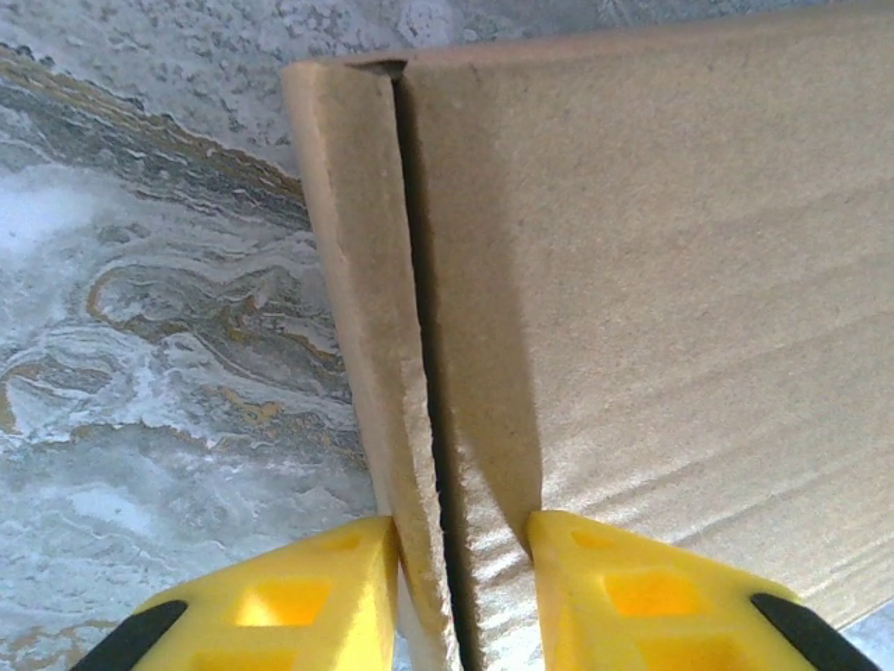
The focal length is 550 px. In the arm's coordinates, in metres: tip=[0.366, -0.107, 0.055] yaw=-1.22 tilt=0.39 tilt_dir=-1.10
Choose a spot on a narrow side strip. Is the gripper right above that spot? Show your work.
Narrow side strip: at (356, 278)
Going straight down, the gripper lands at: (461, 542)
Gap right in the picture ≈ -0.013 m
Gap up in the picture ≈ 0.048 m
Picture right, in the arm's axes = (cos(yaw), sin(yaw)) = (cos(-1.22), sin(-1.22)) = (0.344, -0.939)
Picture up, in the arm's axes = (-sin(yaw), cos(yaw)) = (0.939, 0.344)
Move = gap right * picture right + gap up * picture up = -0.013 * (0.344, -0.939) + 0.048 * (0.939, 0.344) = (0.041, 0.029) m
New position = tip + move = (0.366, -0.107) + (0.041, 0.029) = (0.407, -0.078) m
Distance to move = sqrt(0.041^2 + 0.029^2) = 0.050 m
Lined up (within 0.02 m)? 0.050 >= 0.02, so no
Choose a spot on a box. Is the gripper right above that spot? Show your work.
Box: at (655, 278)
Going straight down, the gripper lands at: (461, 542)
Gap right in the picture ≈ 0.039 m
Gap up in the picture ≈ 0.041 m
Picture right, in the arm's axes = (cos(yaw), sin(yaw)) = (cos(-1.22), sin(-1.22)) = (0.344, -0.939)
Picture up, in the arm's axes = (-sin(yaw), cos(yaw)) = (0.939, 0.344)
Move = gap right * picture right + gap up * picture up = 0.039 * (0.344, -0.939) + 0.041 * (0.939, 0.344) = (0.052, -0.023) m
New position = tip + move = (0.366, -0.107) + (0.052, -0.023) = (0.418, -0.130) m
Distance to move = sqrt(0.052^2 + (-0.023)^2) = 0.057 m
Lined up (within 0.02 m)? 0.057 >= 0.02, so no
